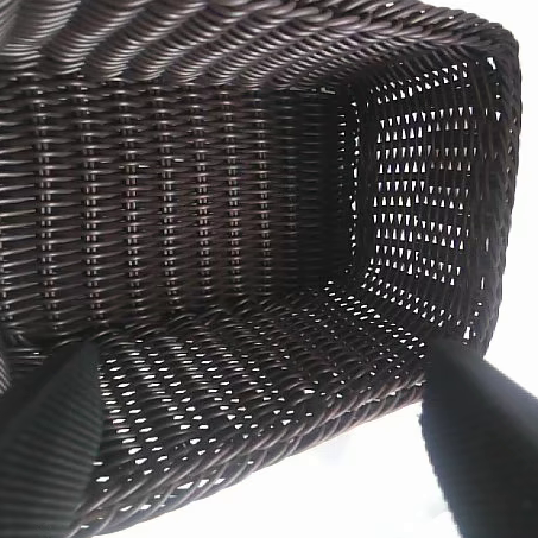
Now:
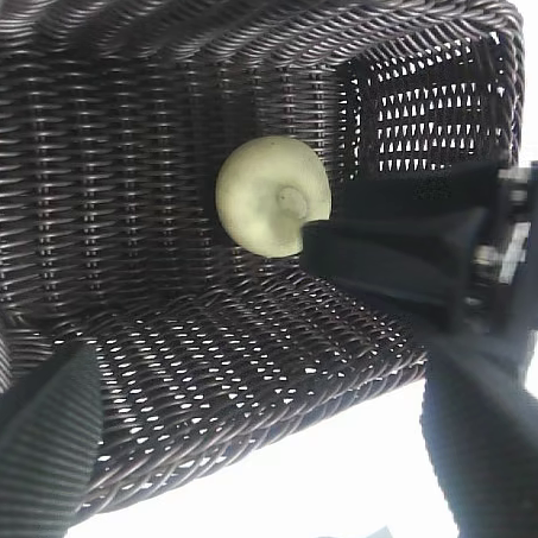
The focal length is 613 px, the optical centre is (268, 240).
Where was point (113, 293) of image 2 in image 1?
[113, 313]
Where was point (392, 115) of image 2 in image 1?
[390, 137]
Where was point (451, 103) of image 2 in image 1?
[449, 127]
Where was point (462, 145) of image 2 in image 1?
[459, 168]
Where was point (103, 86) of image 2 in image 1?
[107, 107]
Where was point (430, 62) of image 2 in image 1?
[428, 86]
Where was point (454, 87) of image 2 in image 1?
[451, 111]
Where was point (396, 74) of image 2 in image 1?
[394, 97]
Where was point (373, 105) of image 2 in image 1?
[372, 127]
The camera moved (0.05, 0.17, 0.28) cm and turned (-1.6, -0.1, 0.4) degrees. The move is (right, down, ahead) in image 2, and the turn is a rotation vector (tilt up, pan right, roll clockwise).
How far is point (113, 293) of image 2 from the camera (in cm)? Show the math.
Match in image 1: (113, 313)
Lens distortion: small
With the camera's turn undone = (113, 313) rotated by (1.6, 0.1, -0.4) degrees = (115, 297)
Parallax in y = 297 - 293 = 4 px, too small to triangulate
Estimated depth ≈ 30.9 cm
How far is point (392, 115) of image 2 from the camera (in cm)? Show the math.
Match in image 1: (390, 137)
Lens distortion: small
With the camera's turn undone = (390, 137) rotated by (1.6, 0.1, -0.4) degrees = (391, 118)
Parallax in y = 118 - 115 = 3 px, too small to triangulate
Estimated depth ≈ 36.6 cm
